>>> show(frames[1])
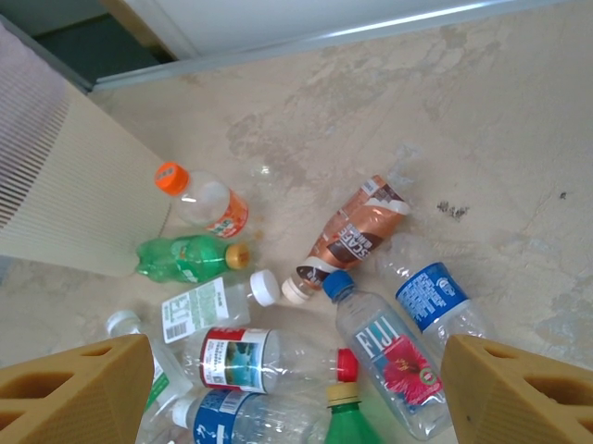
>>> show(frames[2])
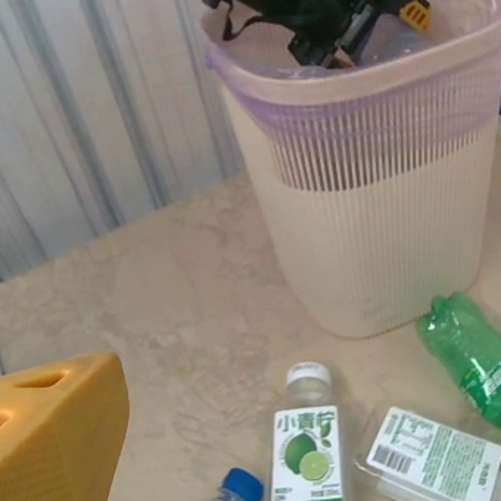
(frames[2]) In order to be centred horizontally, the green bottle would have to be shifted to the left.
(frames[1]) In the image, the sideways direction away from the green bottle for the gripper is right.
